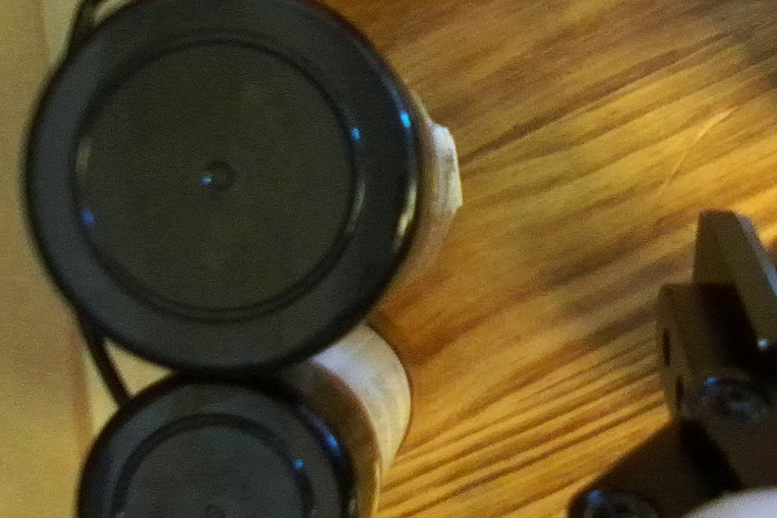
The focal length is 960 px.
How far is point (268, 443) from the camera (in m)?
0.143
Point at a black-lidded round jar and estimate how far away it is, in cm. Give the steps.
Position in the image: (243, 160)
Opposite edges: (94, 27), (353, 327)
Apparent span = √((353 - 94)² + (327 - 27)²) = 396 px
Physical span ≈ 5.4 cm
Distance from the camera = focal length × physical span / apparent span = 960 × 5.4 / 396 = 13.1 cm
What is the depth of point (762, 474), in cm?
10.3
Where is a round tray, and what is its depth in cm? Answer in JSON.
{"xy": [589, 51], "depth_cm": 25.1}
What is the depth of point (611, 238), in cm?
25.0
